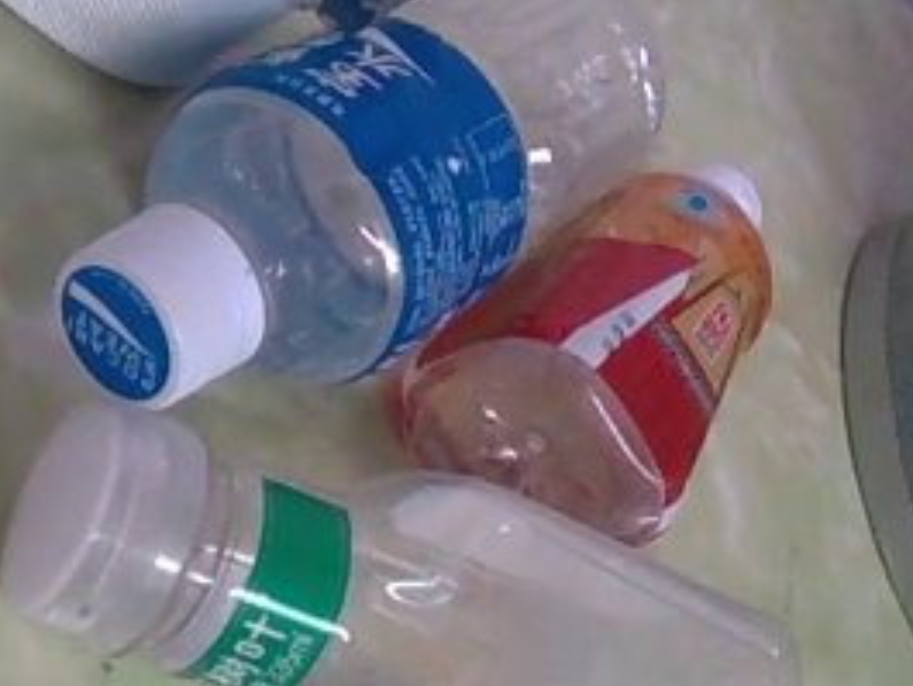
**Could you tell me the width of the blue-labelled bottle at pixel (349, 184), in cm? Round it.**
Approximately 6cm

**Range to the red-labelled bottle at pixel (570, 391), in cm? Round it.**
Approximately 28cm

